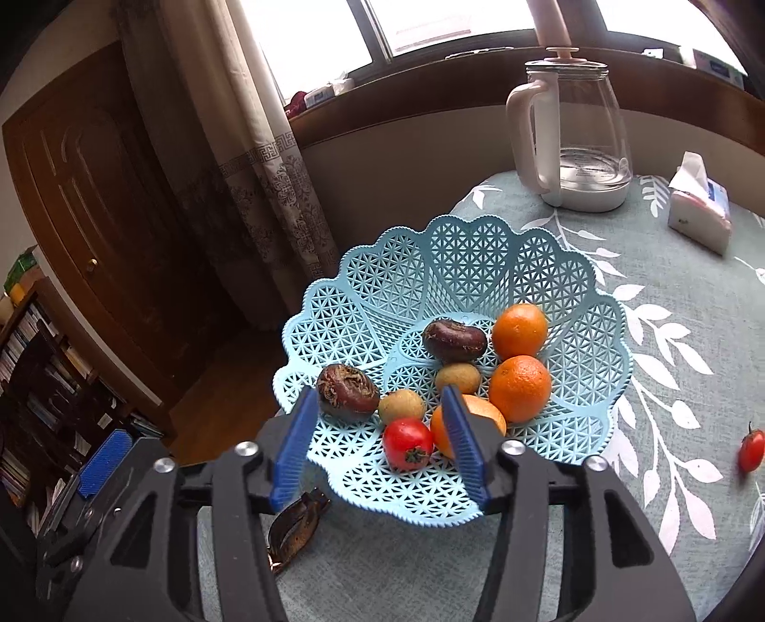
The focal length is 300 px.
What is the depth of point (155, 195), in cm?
108.8
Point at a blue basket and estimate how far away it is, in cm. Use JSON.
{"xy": [365, 318], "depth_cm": 23.3}
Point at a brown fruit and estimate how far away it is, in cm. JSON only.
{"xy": [453, 342], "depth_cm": 17.5}
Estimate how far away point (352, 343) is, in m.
0.222
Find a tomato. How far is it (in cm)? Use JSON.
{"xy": [407, 439], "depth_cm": 14.2}
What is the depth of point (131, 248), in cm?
107.6
